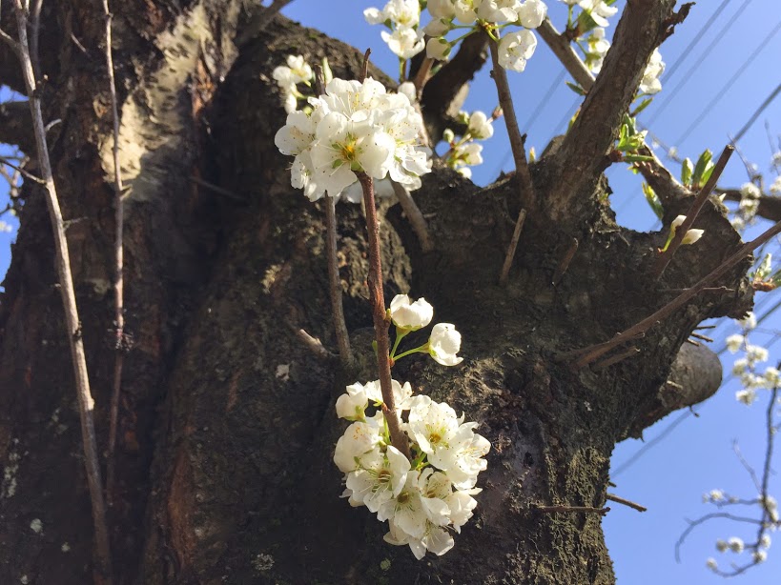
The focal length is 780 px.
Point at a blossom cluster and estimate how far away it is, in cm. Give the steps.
Location: (433, 448)
Edges: (402, 295), (418, 558)
Apparent size = √((418 - 402)² + (558 - 295)²) = 263 px
Physical size ≈ 8.4 cm
Depth = focal length × physical size / apparent size = 780 × 8.4 / 263 = 24.9 cm
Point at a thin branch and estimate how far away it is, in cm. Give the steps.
Location: (332, 259)
Edges: (318, 65), (346, 368)
Apparent size = √((346 - 318)² + (368 - 65)²) = 304 px
Physical size ≈ 11.8 cm
Depth = focal length × physical size / apparent size = 780 × 11.8 / 304 = 30.3 cm
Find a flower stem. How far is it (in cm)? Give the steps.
Location: (381, 312)
Edges: (361, 171), (407, 457)
Apparent size = √((407 - 361)² + (457 - 171)²) = 290 px
Physical size ≈ 8.6 cm
Depth = focal length × physical size / apparent size = 780 × 8.6 / 290 = 23.1 cm
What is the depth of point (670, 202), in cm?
40.4
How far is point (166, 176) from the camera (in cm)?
40.2
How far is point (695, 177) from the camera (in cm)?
40.8
